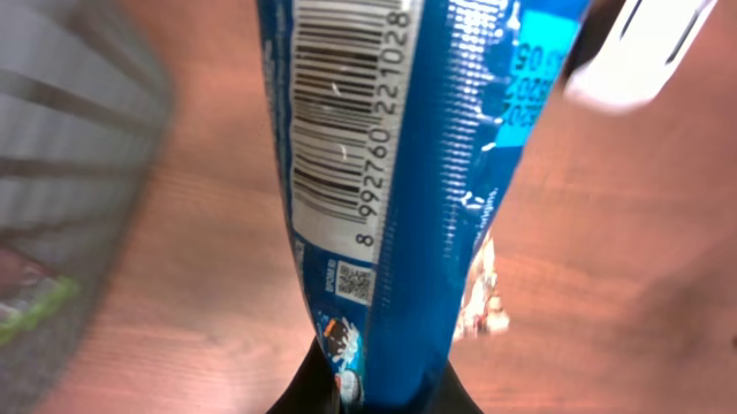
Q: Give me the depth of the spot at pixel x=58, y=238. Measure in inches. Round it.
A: 14
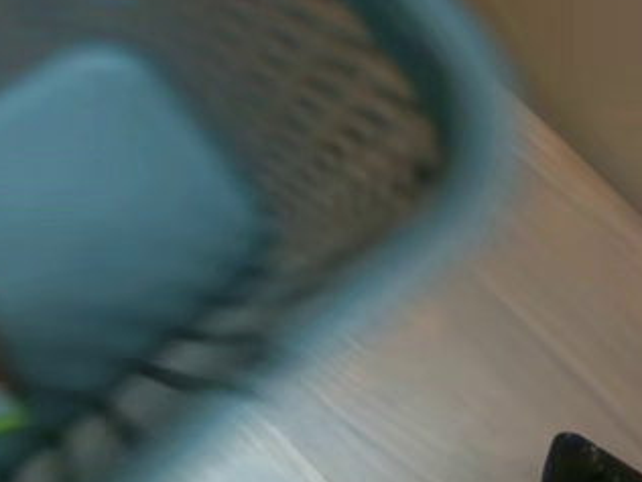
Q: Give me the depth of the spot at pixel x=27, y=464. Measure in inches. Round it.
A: 17
